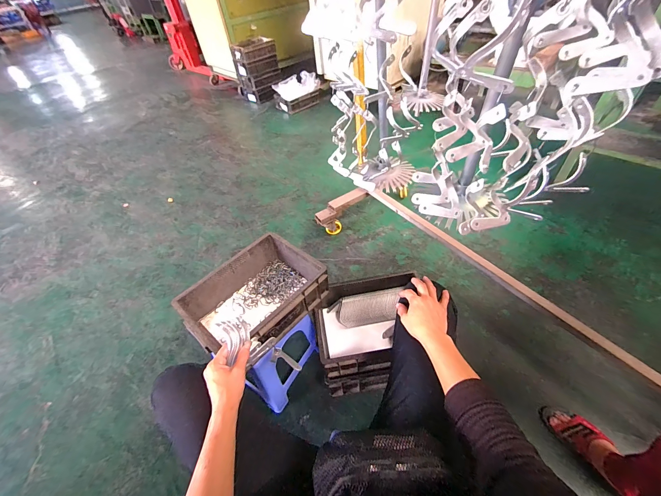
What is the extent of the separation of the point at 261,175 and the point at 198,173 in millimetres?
470

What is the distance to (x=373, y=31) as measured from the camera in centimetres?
61.1

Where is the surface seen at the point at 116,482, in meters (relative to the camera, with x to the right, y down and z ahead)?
(-0.594, 0.650, 0.804)

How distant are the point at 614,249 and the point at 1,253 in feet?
9.844

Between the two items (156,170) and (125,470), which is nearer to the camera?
(125,470)

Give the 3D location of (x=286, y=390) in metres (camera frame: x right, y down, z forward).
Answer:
(-0.134, 0.432, 0.879)

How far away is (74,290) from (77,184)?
112.7 centimetres

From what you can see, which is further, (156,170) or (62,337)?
(156,170)

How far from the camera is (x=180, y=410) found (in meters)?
0.884

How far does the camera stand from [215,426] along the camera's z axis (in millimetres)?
436

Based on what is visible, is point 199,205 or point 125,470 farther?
point 199,205

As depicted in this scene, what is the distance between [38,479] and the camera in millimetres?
832

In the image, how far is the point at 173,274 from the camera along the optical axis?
1.371m

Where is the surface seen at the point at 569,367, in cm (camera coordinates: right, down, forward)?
(75.7, 37.8, 91.9)

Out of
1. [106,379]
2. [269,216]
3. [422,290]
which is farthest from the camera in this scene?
[269,216]

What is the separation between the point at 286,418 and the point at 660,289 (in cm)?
136.2

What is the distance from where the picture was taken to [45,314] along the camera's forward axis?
4.140 ft

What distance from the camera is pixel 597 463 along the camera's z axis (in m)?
0.707

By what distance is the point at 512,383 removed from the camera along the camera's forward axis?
0.913 m

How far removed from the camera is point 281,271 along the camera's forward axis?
91.1 cm

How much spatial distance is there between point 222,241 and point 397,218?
0.902 meters

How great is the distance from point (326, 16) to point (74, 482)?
1412 mm

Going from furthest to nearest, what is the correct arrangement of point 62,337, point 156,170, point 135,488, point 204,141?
point 204,141, point 156,170, point 62,337, point 135,488
